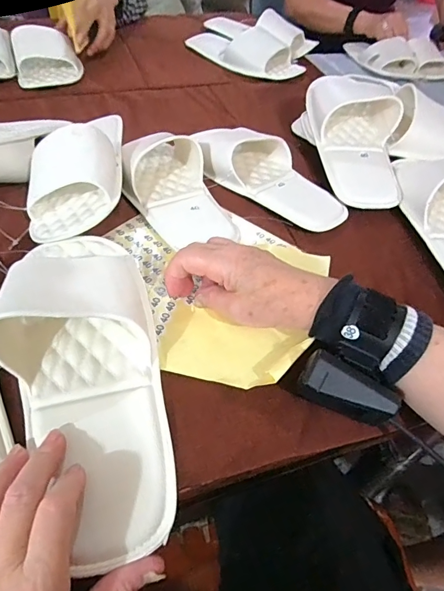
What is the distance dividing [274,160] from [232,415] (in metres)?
0.348

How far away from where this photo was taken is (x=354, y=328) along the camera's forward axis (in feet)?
0.956

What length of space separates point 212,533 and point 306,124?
0.575 metres

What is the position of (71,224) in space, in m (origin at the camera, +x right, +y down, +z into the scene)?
(-0.144, -0.068, 0.387)

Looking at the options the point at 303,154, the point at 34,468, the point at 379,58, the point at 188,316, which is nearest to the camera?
the point at 34,468

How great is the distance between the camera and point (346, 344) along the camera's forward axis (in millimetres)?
302

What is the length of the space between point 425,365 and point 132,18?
0.874 meters

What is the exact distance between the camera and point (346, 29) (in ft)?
3.861

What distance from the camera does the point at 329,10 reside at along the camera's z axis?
3.849 feet

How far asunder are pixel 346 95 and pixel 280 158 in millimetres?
147

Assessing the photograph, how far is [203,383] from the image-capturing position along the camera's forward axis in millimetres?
310

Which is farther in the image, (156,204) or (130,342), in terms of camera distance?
(156,204)

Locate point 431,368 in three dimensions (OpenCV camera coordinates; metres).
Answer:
(0.147, 0.052, 0.284)

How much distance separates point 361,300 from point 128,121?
1.482 feet

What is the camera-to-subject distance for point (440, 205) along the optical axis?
0.482m

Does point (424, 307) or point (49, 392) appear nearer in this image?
point (49, 392)

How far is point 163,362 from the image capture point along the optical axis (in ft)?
1.055

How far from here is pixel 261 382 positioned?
1.012ft

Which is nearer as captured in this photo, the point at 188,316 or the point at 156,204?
the point at 188,316

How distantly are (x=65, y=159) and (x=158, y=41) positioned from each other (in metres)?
0.527

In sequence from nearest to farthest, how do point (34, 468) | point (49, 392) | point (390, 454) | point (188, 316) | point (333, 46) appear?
point (34, 468) → point (49, 392) → point (188, 316) → point (390, 454) → point (333, 46)

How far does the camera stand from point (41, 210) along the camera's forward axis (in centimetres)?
42.4

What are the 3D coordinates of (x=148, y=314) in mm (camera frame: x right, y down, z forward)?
(-61, 16, 338)
